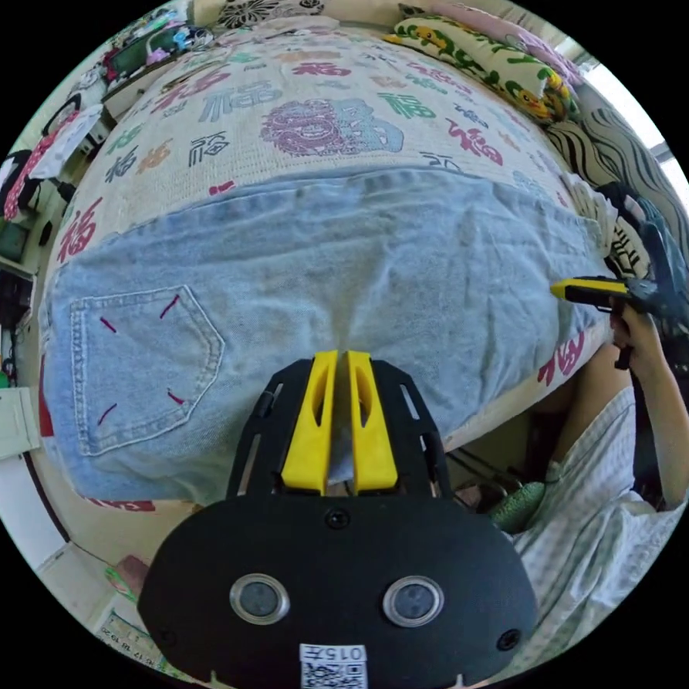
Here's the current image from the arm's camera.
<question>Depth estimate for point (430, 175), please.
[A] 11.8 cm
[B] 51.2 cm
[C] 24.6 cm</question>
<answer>C</answer>
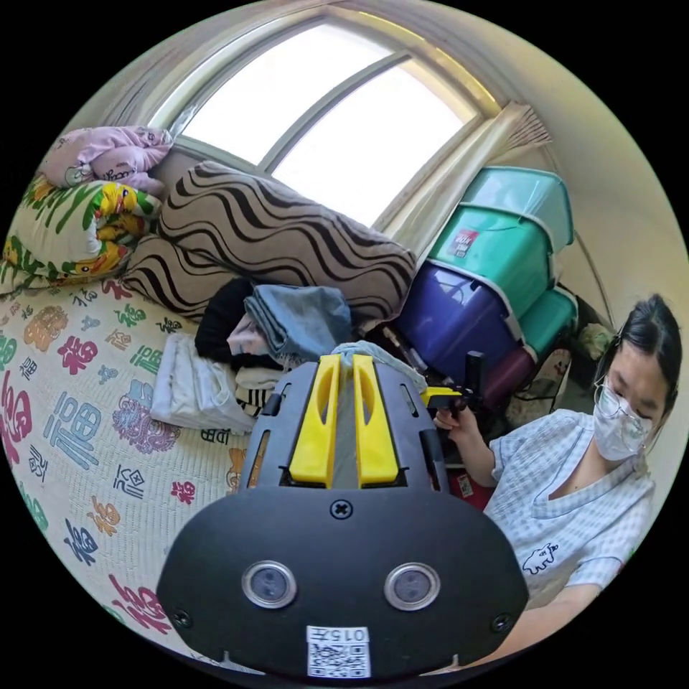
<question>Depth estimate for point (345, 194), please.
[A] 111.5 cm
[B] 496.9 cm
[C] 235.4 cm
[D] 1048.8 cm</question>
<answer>A</answer>
